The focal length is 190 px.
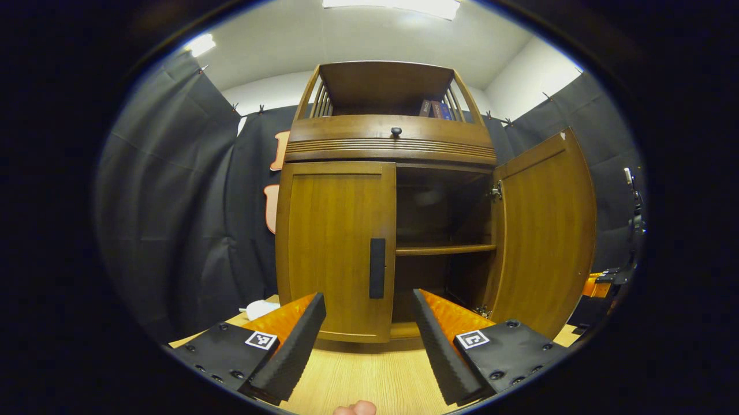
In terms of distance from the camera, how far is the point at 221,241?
780 mm

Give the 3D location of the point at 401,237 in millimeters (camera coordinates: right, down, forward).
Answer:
(147, 128, 762)

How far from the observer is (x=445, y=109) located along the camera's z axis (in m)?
0.65

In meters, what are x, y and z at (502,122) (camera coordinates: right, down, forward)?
(1.111, -0.825, 1.038)

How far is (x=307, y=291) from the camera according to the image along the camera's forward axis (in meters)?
0.40

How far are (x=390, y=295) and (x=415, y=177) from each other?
1.209 ft

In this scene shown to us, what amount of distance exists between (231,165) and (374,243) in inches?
41.56

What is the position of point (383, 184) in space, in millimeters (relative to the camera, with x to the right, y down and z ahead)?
(38, -69, 412)

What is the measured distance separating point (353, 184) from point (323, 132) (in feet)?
0.63

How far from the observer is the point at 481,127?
420 millimetres

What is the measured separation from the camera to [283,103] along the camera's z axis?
110.5cm

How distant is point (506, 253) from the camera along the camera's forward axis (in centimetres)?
33.9

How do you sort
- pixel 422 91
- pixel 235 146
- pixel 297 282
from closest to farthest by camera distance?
pixel 297 282
pixel 422 91
pixel 235 146

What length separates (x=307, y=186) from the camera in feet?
1.38

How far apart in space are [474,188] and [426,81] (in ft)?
1.95

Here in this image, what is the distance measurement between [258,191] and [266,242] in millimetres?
352

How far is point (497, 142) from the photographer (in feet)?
3.19

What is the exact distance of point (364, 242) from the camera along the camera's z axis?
0.40 m

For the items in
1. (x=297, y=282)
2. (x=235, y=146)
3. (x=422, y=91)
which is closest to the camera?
(x=297, y=282)

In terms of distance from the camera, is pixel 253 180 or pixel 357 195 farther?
pixel 253 180

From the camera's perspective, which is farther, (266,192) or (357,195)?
(266,192)

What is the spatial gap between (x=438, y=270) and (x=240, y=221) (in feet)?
3.58
